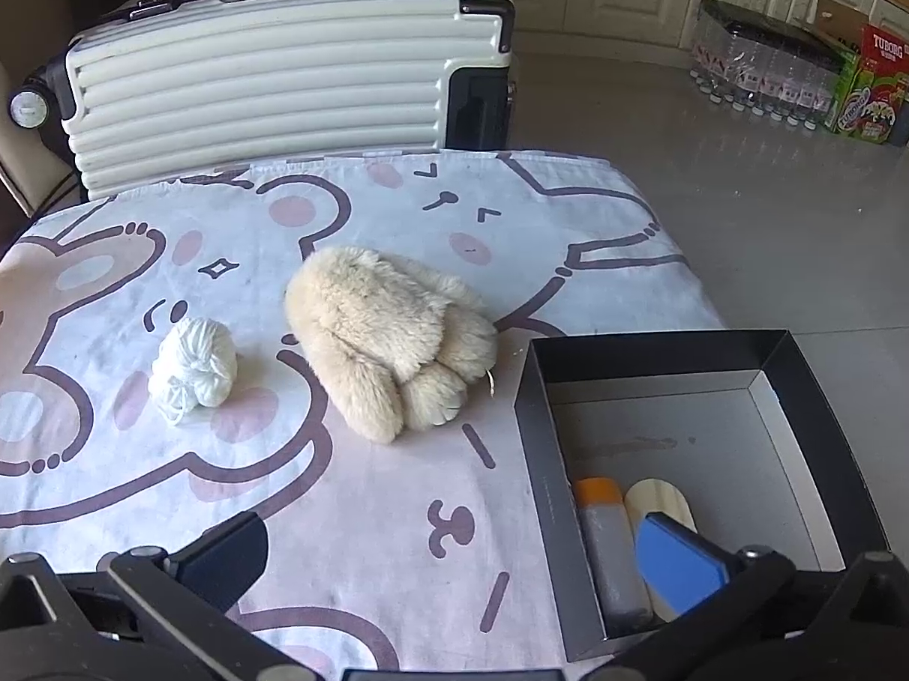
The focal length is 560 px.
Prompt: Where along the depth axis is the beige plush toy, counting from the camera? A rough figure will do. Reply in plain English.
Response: Approximately 0.34 m.

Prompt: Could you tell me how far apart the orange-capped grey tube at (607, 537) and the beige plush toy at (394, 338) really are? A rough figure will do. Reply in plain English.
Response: Just about 0.17 m.

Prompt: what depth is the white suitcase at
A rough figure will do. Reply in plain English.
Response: Roughly 0.49 m from the viewpoint.

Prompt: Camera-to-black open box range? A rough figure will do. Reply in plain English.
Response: That's 0.32 m.

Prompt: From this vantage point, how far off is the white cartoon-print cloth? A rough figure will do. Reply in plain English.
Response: The white cartoon-print cloth sits about 0.52 m away.

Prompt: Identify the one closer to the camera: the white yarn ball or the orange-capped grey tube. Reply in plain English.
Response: The nearer one is the orange-capped grey tube.

